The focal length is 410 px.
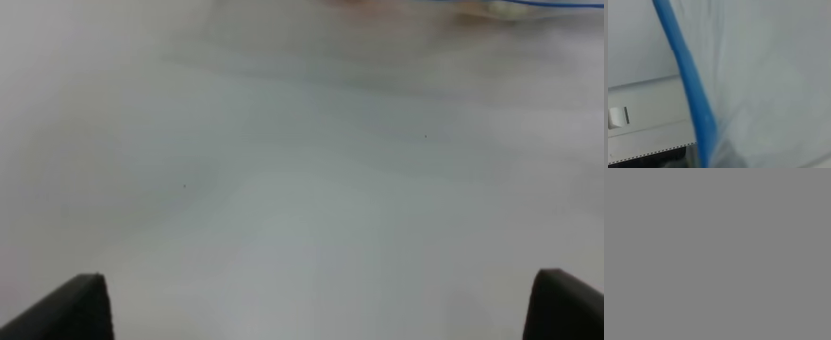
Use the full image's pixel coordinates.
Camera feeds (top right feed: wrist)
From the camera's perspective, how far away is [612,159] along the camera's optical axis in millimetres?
1268

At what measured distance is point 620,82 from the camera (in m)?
0.789

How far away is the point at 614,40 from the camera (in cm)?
74.4

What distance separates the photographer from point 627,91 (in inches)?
45.52

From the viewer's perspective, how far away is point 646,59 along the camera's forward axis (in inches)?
30.75

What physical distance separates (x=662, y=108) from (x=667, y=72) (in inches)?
16.72

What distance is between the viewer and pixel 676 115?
124.3 cm

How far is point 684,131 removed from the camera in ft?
4.218

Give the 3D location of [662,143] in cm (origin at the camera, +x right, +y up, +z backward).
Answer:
(-18.2, -19.1, -128.9)

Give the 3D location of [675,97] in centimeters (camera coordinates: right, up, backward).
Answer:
(-13.2, -4.1, -120.6)

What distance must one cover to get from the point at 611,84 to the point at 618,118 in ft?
1.407

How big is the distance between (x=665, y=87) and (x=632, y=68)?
399 mm

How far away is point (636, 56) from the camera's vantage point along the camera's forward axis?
772mm
